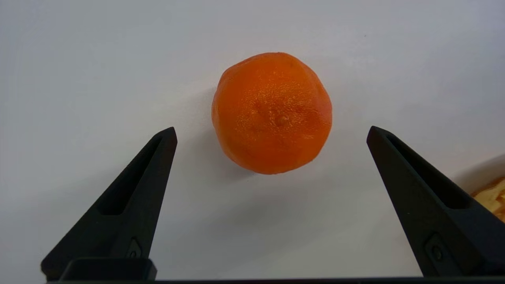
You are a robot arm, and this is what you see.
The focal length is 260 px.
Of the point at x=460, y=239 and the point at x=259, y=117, the point at x=259, y=117 is lower.
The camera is 200 millimeters above the table.
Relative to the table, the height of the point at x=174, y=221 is 0 millimeters.
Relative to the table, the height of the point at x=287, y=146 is 68 millimeters.
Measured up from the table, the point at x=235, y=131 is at 65 millimeters.
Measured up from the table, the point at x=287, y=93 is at 72 millimeters.
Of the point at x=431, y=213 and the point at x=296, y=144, the point at x=296, y=144 is lower.
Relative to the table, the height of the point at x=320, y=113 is 67 millimeters.
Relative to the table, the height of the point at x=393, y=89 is 0 millimeters.
